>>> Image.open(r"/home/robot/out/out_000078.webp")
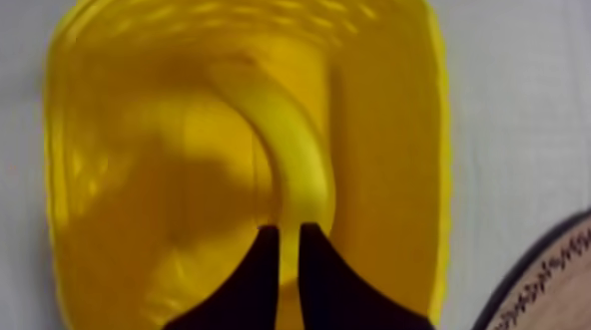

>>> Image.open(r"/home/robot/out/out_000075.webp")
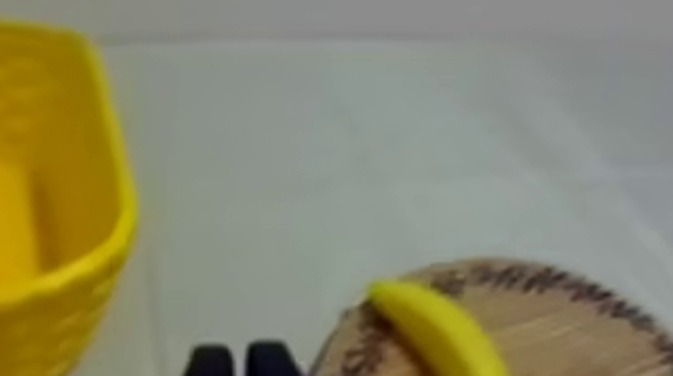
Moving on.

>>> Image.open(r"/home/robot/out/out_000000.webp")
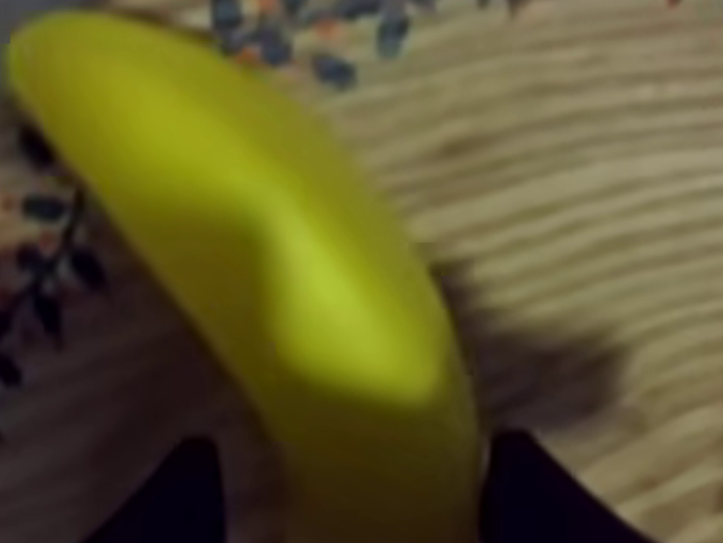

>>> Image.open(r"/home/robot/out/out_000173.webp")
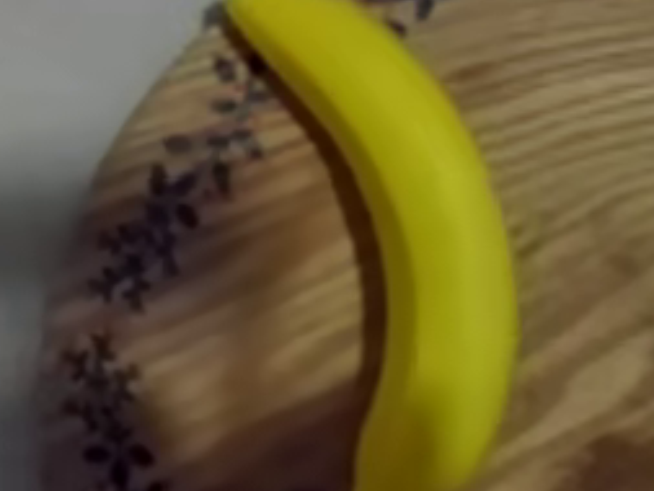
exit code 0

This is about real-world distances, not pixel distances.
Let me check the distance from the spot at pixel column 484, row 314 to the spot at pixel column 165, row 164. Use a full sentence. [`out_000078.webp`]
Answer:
The distance separating the spot at pixel column 484, row 314 and the spot at pixel column 165, row 164 is roughly 28.4 centimeters.
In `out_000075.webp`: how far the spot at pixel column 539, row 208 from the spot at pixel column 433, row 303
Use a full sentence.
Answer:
The segment joining the spot at pixel column 539, row 208 and the spot at pixel column 433, row 303 has a length of 21.7 centimeters.
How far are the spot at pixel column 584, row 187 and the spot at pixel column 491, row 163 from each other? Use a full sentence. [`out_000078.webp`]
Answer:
The straight-line distance between the spot at pixel column 584, row 187 and the spot at pixel column 491, row 163 is 11.8 centimeters.
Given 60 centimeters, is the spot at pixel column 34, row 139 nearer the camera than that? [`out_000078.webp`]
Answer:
yep
